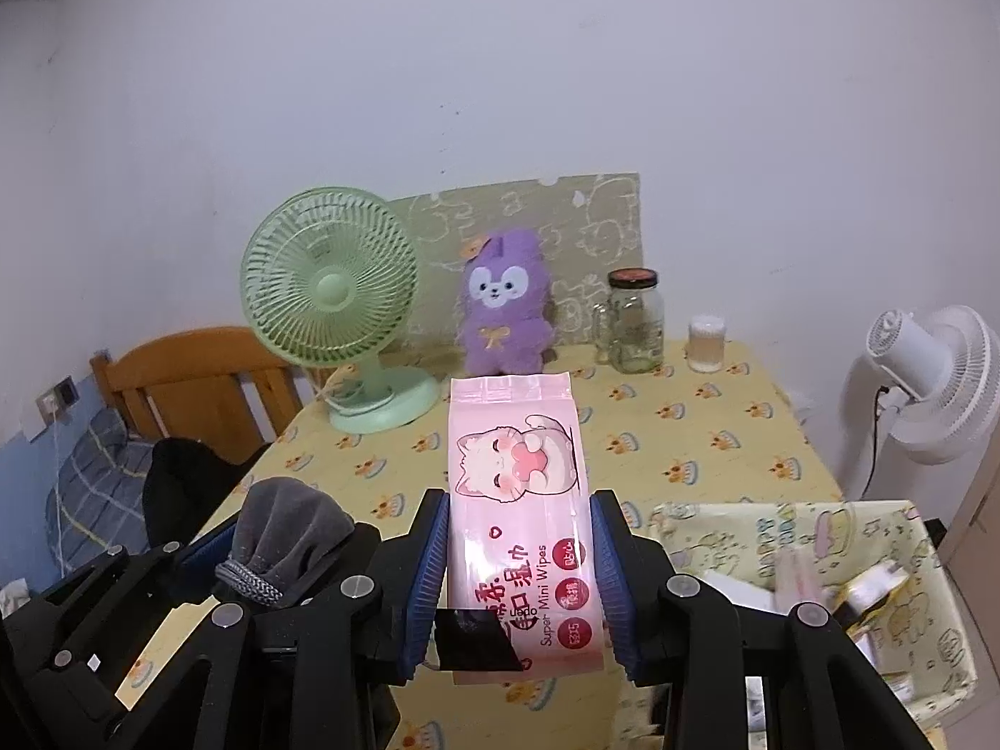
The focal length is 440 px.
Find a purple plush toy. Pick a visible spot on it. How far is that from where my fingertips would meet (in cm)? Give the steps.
Where the fingertips would meet: at (522, 513), depth ≈ 12.9 cm
Purple plush toy: at (504, 318), depth ≈ 62.2 cm
Forward = object depth − fingertip depth = 62.2 − 12.9 = 49.3 cm
Right of the fingertips ≈ -2.1 cm
Down from the fingertips ≈ -14.1 cm
Total distance = √(forward² + right² + down²) = √(49.3² + (-2.1)² + (-14.1)²) = 51.3 cm
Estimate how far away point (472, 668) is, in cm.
9.7
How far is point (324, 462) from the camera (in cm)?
52.0
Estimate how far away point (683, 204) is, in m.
0.608
